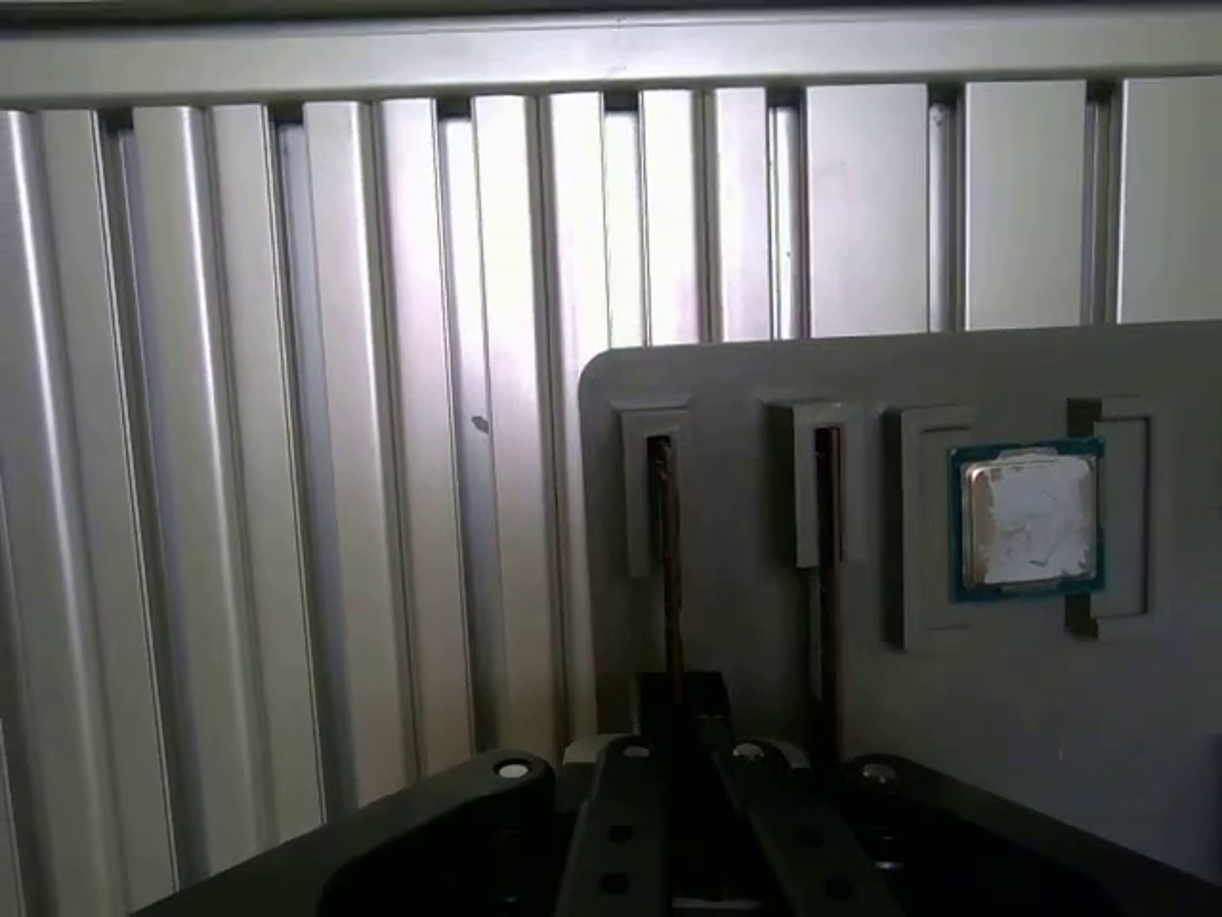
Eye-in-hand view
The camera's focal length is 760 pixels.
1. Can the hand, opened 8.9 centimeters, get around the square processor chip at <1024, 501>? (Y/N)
Y
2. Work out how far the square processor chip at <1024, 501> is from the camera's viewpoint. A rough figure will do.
around 0.17 meters
